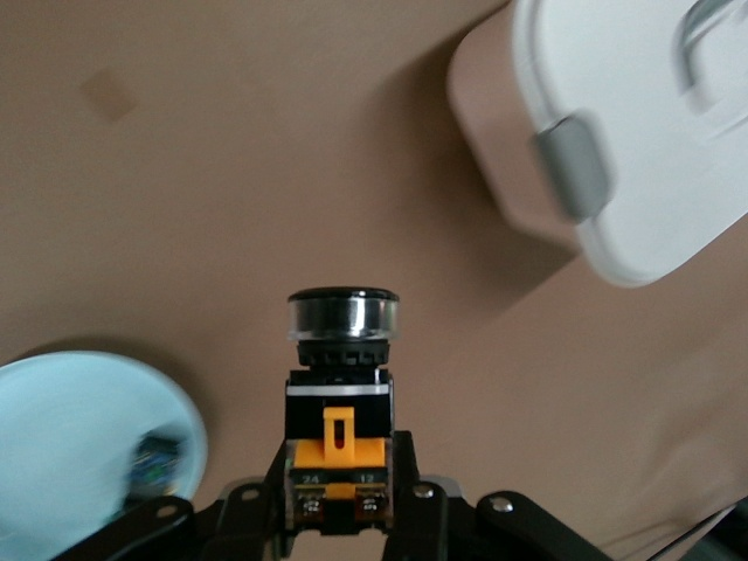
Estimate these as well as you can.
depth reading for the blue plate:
356 mm
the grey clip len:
64 mm
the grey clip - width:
35 mm
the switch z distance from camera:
121 mm
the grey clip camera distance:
276 mm
